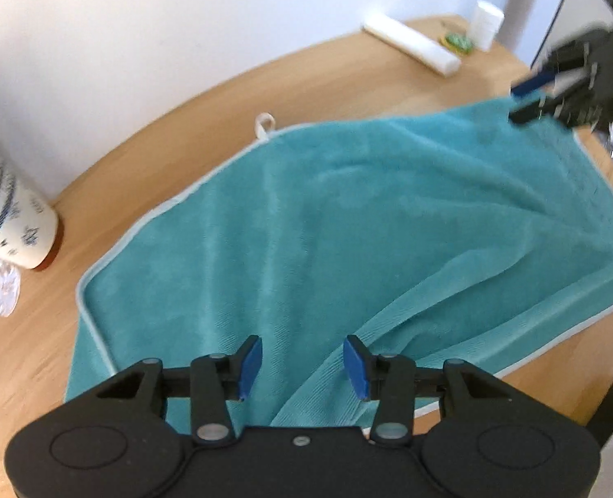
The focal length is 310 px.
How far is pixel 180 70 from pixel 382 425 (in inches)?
12.70

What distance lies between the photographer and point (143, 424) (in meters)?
0.05

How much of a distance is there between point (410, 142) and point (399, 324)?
0.15 metres

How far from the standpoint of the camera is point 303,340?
203 millimetres

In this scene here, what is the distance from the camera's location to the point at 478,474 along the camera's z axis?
1.49 inches

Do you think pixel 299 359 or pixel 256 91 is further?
pixel 256 91

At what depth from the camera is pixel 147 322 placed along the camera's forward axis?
211 millimetres

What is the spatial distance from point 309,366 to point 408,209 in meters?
0.14

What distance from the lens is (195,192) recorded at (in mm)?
246

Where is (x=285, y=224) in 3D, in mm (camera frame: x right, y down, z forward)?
(-16, -18, 231)

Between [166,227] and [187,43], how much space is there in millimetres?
179

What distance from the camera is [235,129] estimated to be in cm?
26.9

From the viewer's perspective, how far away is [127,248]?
0.23 meters

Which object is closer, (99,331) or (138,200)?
(99,331)

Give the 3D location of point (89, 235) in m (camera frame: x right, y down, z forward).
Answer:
(-0.206, -0.015, 0.238)

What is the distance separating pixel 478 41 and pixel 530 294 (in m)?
0.36

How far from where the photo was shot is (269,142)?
250 mm

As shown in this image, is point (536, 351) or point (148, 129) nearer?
point (536, 351)

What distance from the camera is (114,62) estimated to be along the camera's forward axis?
193 millimetres

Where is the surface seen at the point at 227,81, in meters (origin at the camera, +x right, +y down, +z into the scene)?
(-0.086, -0.186, 0.294)

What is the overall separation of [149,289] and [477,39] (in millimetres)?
509
